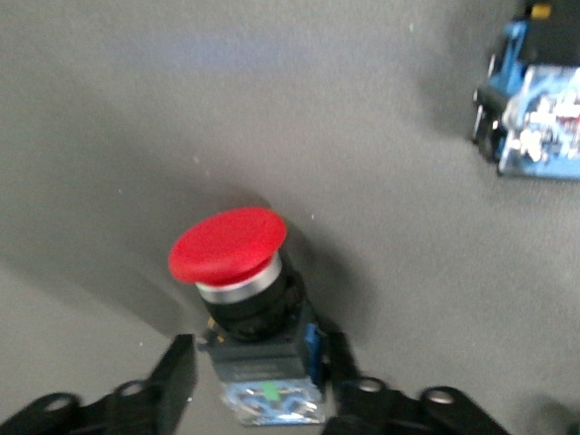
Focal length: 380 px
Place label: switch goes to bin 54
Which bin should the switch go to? Bin 54
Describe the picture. A black gripper is positioned around a red-capped push button on a grey surface, with a blue and black component partly visible at the upper right.
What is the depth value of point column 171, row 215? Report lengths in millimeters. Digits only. 146
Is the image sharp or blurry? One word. Blurry
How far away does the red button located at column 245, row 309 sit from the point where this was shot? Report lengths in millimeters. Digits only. 115
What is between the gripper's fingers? A push-button switch with a red mushroom-shaped cap is between the black gripper fingers.
